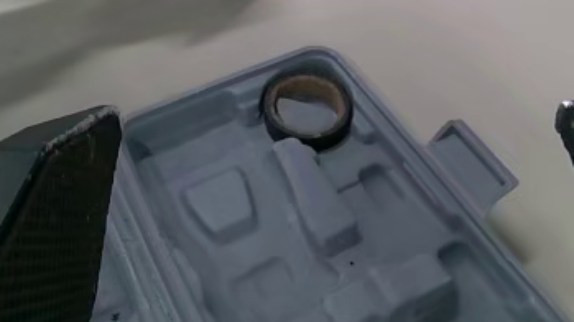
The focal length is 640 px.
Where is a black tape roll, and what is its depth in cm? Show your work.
Pixel: (308, 81)
Opposite edges: (264, 93), (353, 116)
Apparent size = √((353 − 264)² + (116 − 93)²) = 92 px
True size ≈ 4.5 cm
Distance from the camera = focal length × true size ÷ apparent size = 640 × 4.5 ÷ 92 = 31.3 cm
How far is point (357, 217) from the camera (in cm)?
27.4
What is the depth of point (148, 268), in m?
0.25
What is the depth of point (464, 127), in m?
0.28
